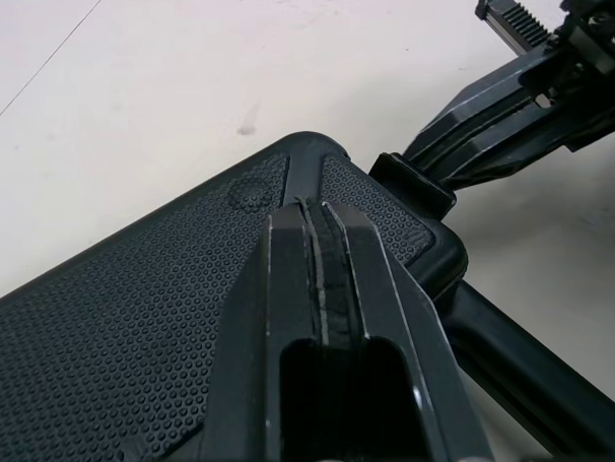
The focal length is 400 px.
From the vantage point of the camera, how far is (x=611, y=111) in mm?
135

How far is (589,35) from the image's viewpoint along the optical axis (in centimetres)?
12.9

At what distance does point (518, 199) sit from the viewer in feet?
0.565

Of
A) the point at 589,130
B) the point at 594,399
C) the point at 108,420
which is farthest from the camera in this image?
the point at 589,130

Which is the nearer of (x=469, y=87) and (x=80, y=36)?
(x=469, y=87)

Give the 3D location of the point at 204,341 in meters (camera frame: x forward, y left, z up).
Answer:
(0.092, 0.024, -0.026)

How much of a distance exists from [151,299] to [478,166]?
0.356 ft

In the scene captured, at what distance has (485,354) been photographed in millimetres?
118

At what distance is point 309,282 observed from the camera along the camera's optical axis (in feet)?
0.205

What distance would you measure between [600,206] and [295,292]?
0.171 m

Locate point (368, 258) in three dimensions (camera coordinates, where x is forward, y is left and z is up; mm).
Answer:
(67, -10, -5)

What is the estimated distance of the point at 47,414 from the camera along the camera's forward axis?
0.284ft

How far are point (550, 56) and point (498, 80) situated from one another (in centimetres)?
1.9

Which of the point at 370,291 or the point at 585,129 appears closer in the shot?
the point at 370,291

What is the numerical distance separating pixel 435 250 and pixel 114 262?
0.090 meters

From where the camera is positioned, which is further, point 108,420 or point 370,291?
point 108,420

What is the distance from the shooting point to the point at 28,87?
0.847 ft

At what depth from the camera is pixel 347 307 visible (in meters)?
0.061

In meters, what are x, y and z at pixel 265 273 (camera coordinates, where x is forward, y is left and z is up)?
(0.063, 0.007, -0.007)

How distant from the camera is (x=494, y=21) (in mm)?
168

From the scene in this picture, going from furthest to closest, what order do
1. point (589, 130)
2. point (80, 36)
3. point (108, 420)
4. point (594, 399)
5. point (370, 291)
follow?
1. point (80, 36)
2. point (589, 130)
3. point (594, 399)
4. point (108, 420)
5. point (370, 291)

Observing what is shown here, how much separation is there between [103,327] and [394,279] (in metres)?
0.075

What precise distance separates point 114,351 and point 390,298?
0.069 meters
